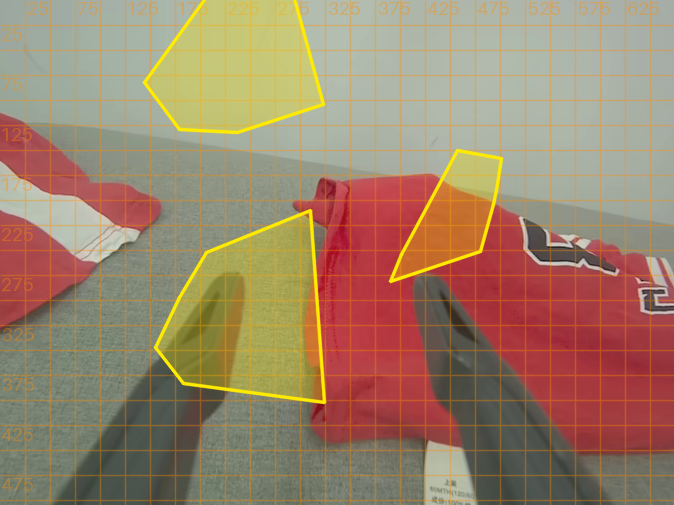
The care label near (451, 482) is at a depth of 18.9 centimeters.
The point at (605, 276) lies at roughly 28.3 centimeters from the camera.
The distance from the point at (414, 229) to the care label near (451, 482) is 14.4 centimeters.
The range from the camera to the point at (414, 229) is 26.8 centimeters.
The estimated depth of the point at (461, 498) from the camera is 18.5 centimeters.
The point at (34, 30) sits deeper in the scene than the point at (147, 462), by 47.7 centimeters.
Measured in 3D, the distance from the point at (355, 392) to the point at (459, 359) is 11.8 centimeters.
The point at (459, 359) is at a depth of 7.9 centimeters.
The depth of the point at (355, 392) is 18.8 centimeters.
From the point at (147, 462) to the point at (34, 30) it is 68.9 centimeters.
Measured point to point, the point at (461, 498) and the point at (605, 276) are 18.2 centimeters apart.
